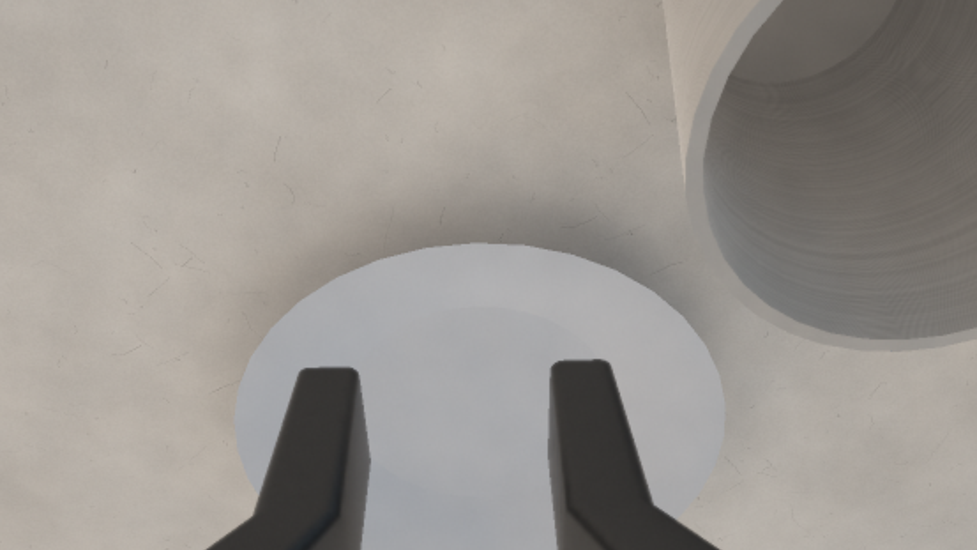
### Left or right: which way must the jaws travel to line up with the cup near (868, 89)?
I'd say right.

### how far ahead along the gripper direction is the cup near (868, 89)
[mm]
Close to 104 mm.

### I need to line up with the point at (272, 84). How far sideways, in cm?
5.1 cm to the left.

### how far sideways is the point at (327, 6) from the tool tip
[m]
Probably 0.034 m to the left.

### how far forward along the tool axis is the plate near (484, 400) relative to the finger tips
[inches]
About 4.6 in along the axis.

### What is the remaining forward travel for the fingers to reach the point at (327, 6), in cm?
Roughly 12.3 cm.

